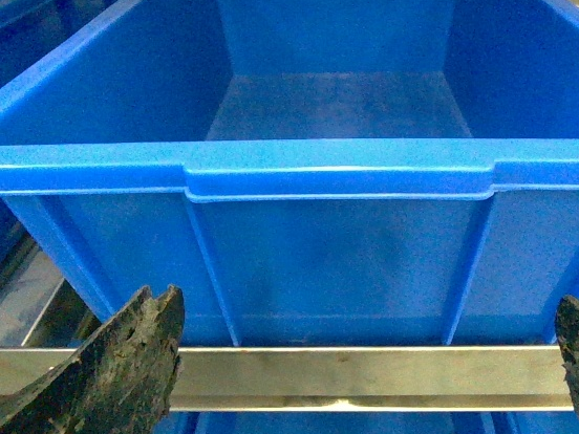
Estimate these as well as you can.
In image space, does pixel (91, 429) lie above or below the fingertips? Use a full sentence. In the photo, pixel (91, 429) is below the fingertips.
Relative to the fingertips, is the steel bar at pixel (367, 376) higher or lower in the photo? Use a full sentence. The steel bar at pixel (367, 376) is lower in the photo.
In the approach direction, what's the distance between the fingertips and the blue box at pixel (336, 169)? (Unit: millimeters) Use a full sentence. The fingertips would come level with the blue box at pixel (336, 169) after a forward move of 64 millimeters.
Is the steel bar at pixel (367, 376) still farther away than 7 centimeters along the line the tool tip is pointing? yes
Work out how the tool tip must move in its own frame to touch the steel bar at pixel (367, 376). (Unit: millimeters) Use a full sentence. Measured from the fingertips in the end effector's frame, the steel bar at pixel (367, 376) lies 12 millimeters to the right, 156 millimeters down and 101 millimeters forward.
